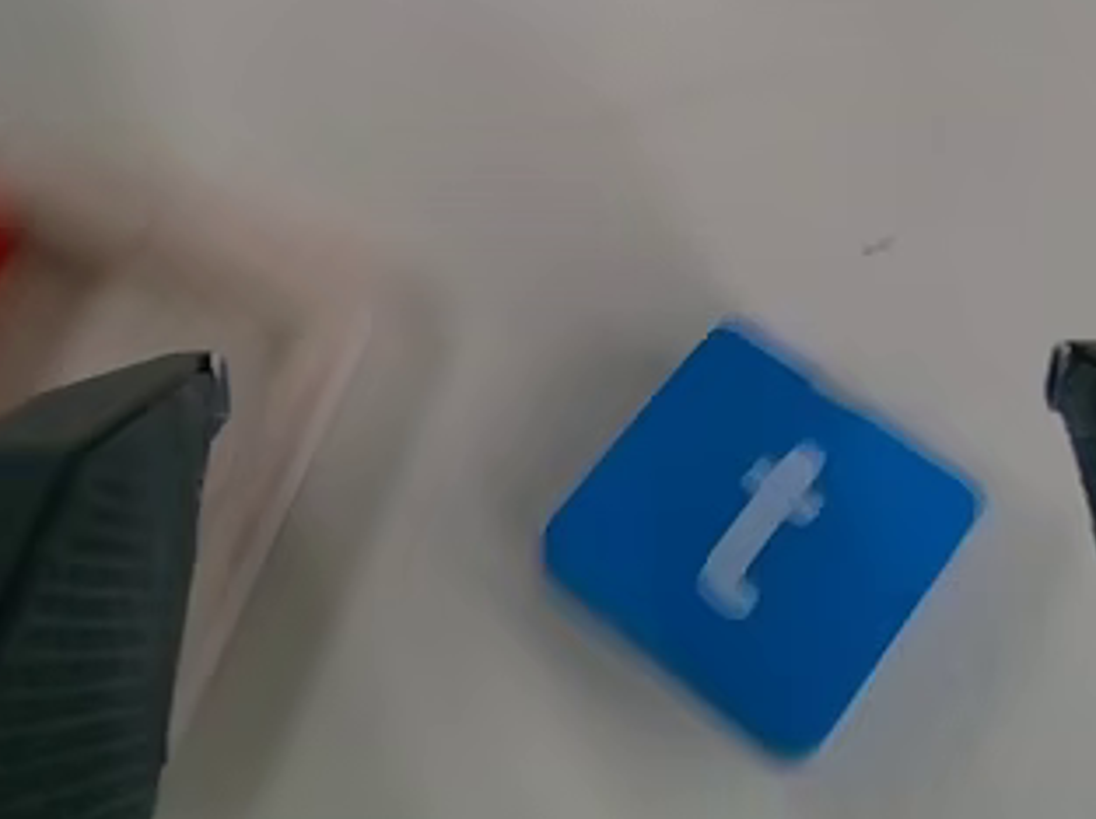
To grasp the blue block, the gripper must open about 3.2 cm.
